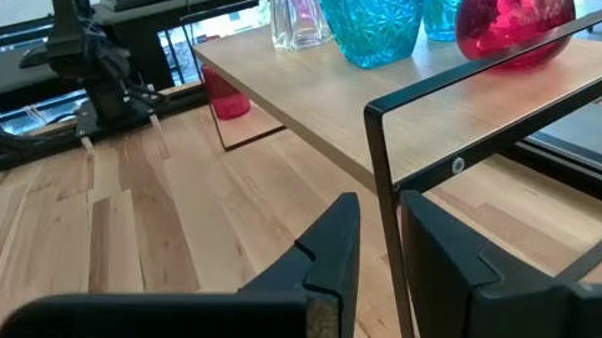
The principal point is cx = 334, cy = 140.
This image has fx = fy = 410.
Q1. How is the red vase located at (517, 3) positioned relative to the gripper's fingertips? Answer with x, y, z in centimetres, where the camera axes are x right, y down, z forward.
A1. (8.8, -9.5, 11.8)

